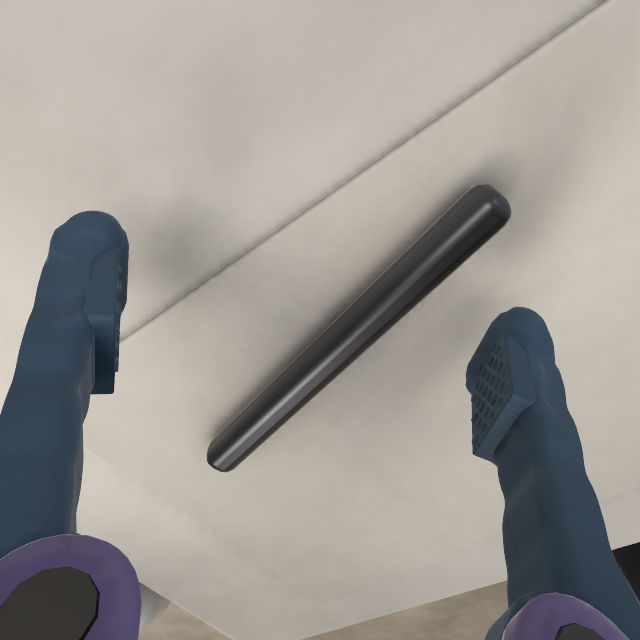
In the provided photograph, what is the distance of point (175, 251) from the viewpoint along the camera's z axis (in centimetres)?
16.5

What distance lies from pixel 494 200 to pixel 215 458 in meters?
0.148

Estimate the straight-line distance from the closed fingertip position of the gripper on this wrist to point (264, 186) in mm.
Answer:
45

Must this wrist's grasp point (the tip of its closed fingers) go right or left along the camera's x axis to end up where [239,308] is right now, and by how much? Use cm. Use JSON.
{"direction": "left", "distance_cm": 2.8}

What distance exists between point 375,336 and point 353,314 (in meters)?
0.011

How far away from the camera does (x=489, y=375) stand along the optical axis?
4.96 inches

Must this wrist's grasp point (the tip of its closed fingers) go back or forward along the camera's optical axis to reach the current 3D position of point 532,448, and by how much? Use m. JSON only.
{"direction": "back", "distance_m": 0.038}

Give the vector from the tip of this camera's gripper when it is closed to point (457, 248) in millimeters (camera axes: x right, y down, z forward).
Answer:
(45, -18, 11)

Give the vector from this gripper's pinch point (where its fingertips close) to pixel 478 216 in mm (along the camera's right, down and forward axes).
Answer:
(49, -26, 6)

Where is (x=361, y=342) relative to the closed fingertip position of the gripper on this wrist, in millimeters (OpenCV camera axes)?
(16, 13, 31)

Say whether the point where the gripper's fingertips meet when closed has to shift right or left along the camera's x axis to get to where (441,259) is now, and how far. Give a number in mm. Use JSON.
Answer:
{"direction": "right", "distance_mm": 40}

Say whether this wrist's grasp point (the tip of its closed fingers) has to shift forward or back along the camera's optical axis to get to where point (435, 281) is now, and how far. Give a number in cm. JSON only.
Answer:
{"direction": "forward", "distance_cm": 1.8}

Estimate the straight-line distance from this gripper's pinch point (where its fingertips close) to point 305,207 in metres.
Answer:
0.039

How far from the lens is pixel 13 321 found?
18.0 cm

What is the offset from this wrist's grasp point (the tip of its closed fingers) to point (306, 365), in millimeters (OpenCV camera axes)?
(-3, 22, 40)

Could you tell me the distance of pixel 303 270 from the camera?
6.58 inches

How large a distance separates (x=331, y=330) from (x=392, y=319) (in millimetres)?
23

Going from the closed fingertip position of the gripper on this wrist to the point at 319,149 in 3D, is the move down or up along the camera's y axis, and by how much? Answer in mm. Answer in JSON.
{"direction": "up", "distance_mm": 48}

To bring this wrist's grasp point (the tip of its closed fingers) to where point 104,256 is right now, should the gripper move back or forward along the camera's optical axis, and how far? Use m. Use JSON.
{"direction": "back", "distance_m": 0.028}

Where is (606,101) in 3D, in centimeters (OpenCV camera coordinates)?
(8.3, -6.4, 13.8)
